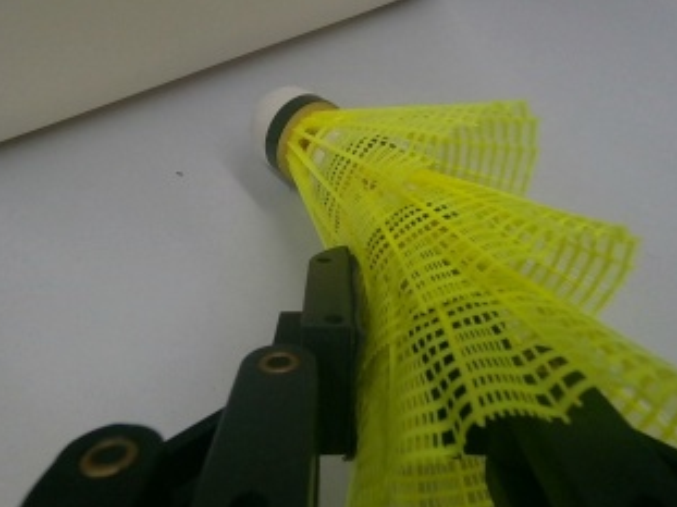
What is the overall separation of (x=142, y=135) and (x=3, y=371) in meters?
0.09

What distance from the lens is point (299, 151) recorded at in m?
0.12

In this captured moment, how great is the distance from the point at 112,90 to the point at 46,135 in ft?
0.09

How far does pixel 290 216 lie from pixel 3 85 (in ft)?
0.30

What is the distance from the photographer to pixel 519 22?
0.711 feet

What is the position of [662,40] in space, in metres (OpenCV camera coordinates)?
(0.150, -0.099, 0.217)

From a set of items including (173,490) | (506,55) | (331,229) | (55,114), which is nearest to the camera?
(173,490)

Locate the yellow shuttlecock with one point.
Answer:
(471,290)

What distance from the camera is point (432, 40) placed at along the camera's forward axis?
0.20 meters

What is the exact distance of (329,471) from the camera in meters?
0.09

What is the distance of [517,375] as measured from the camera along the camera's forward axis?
6.7cm

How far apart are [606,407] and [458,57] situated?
174 millimetres

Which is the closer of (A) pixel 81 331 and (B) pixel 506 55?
(A) pixel 81 331

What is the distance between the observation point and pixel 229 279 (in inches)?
5.34

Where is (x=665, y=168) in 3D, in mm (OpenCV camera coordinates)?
(119, -31, 171)

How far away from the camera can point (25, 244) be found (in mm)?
138

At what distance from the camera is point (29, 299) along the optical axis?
5.06 inches

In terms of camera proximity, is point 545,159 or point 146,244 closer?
point 146,244
